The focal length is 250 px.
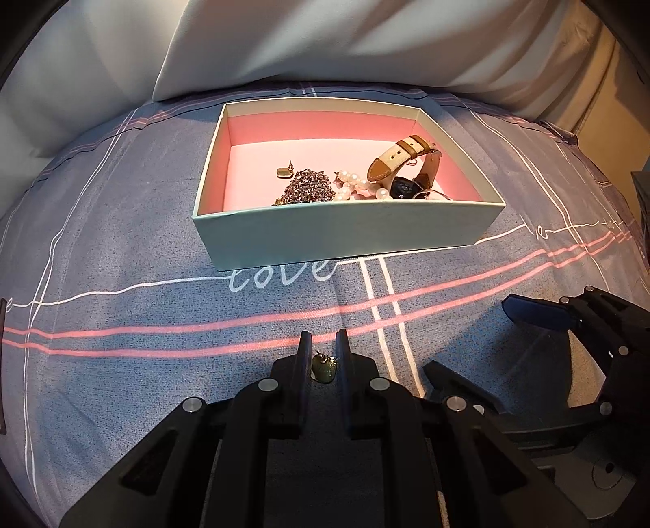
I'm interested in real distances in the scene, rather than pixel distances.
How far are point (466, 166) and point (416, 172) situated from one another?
5.8cm

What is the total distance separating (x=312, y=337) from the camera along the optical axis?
132 mm

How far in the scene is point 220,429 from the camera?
65 millimetres

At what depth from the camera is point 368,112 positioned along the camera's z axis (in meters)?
0.21

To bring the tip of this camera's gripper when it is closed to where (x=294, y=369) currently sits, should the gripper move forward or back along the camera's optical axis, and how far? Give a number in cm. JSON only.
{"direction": "back", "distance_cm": 4.0}

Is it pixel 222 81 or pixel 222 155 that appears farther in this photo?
pixel 222 81

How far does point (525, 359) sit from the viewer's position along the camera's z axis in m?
0.13

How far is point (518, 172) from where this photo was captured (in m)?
0.25

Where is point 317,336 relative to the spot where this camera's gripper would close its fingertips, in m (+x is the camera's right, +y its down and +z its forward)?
(-0.003, -0.001, 0.002)

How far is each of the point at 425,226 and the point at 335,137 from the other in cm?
15.1

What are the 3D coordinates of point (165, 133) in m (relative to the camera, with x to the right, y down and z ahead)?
(-0.207, -0.184, 0.239)

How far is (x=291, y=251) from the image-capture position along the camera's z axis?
0.471ft

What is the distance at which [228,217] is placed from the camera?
4.35 inches

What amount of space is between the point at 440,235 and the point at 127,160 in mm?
349

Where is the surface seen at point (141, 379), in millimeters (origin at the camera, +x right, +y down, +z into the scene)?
(-102, 59, 103)

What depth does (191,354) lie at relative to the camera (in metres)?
0.12

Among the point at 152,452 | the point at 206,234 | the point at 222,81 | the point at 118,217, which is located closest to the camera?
the point at 152,452

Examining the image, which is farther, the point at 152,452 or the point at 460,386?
the point at 460,386

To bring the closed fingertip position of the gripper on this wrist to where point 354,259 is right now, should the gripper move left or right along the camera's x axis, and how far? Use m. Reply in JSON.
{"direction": "right", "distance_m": 0.020}

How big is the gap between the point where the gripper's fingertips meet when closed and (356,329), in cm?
2.1

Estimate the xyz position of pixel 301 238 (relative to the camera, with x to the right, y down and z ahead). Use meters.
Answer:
(-0.012, -0.019, 0.136)

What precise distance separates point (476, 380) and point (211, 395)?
5.95 inches

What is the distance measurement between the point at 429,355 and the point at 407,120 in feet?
0.77

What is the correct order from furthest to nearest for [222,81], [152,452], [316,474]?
[222,81]
[316,474]
[152,452]

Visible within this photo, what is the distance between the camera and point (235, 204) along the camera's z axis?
17.7 centimetres

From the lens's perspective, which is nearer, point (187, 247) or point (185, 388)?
point (185, 388)

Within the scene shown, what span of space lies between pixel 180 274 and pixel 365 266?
119 mm
